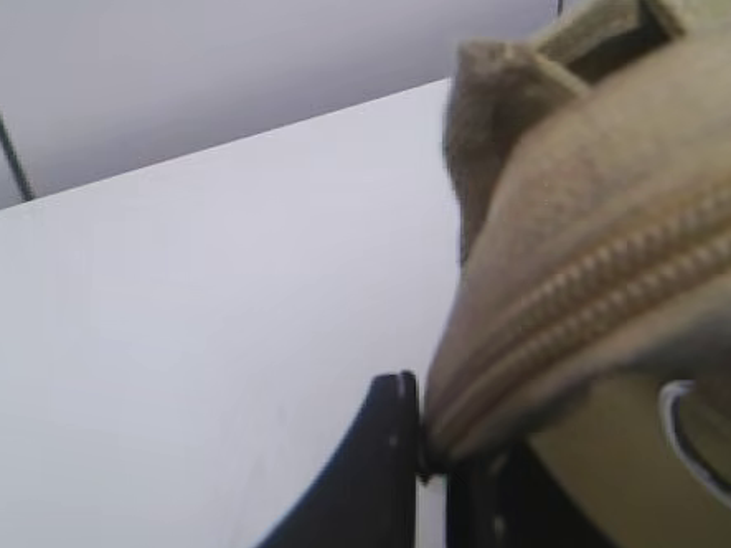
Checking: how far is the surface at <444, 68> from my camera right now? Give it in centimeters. about 55.9 cm
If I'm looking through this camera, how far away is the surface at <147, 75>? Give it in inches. about 17.9 in
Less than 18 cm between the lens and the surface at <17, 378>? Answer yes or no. no
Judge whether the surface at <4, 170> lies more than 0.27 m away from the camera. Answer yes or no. yes
